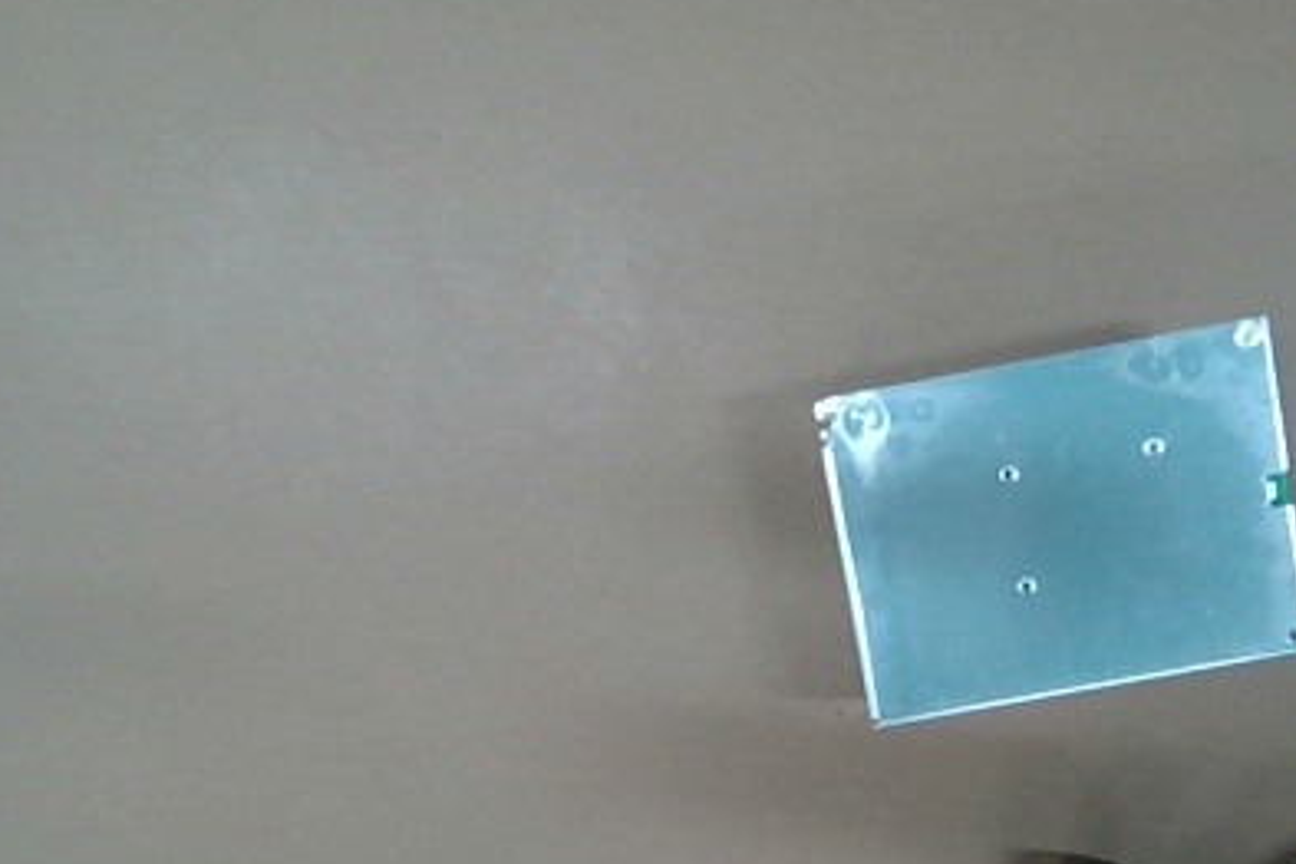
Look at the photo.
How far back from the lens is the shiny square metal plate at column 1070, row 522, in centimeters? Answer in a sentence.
The distance between the lens and the shiny square metal plate at column 1070, row 522 is 36.9 cm.
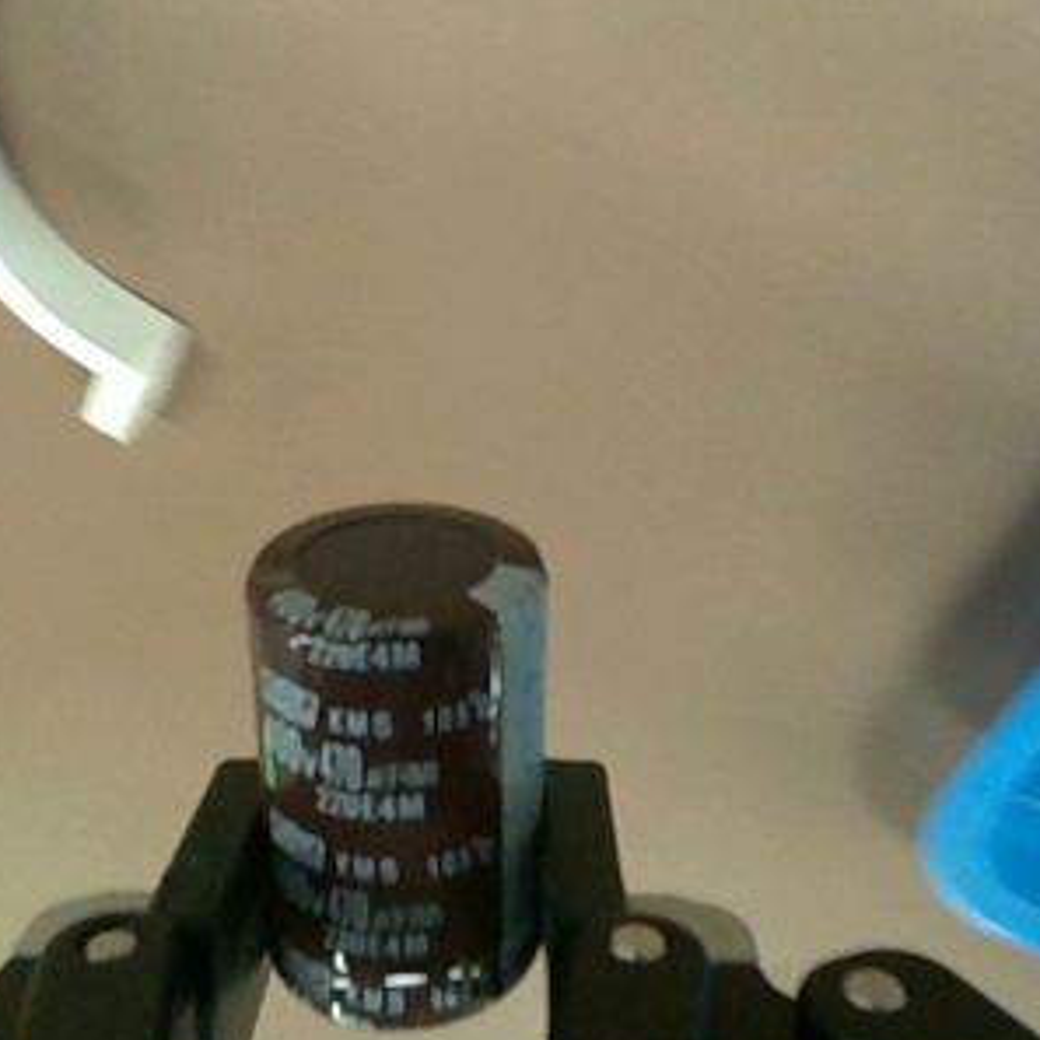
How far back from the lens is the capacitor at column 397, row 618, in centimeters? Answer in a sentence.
The distance between the lens and the capacitor at column 397, row 618 is 12.4 cm.
